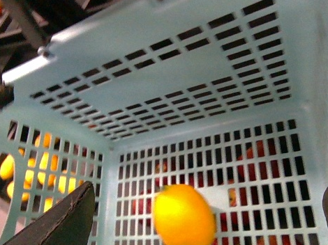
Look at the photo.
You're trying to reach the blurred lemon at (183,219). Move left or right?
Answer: Left, I think.
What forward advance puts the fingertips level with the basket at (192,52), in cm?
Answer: Roughly 19.2 centimetres.
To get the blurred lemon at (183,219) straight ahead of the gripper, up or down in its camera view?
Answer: Down in the wrist-cam view.
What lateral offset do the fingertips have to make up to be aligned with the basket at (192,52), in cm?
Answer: For the basket at (192,52): 0.2 centimetres to the left.
